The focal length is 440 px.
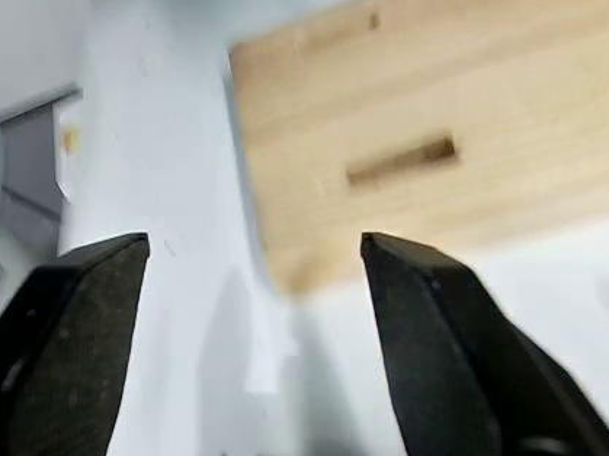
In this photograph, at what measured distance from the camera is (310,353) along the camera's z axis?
0.447 ft

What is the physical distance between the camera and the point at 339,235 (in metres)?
0.133

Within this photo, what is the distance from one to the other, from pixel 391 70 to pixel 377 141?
0.113 ft

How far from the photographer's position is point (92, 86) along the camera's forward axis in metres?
0.252

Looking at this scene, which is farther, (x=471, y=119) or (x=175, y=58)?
(x=175, y=58)

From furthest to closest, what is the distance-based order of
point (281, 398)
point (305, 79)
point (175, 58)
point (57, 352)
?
point (175, 58)
point (305, 79)
point (281, 398)
point (57, 352)

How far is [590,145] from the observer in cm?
12.6

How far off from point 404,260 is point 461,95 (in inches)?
3.49

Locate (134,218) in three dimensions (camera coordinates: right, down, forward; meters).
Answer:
(-0.073, -0.004, 0.185)

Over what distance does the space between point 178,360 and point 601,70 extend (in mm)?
159

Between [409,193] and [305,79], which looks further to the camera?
[305,79]

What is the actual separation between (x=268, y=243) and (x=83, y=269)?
7.0cm

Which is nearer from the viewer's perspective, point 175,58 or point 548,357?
point 548,357

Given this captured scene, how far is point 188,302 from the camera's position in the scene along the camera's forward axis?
0.513ft

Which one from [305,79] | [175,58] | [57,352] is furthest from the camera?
[175,58]

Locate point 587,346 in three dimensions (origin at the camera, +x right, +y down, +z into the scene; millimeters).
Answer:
(72, 30, 118)

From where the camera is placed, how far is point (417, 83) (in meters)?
0.155

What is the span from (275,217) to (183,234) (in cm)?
5.2

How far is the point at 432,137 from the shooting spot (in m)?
0.141

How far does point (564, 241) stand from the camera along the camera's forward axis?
13.5cm

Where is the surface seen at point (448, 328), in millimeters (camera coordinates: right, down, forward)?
(20, 14, 65)

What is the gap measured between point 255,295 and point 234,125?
8.8cm

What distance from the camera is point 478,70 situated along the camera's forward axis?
0.151 m
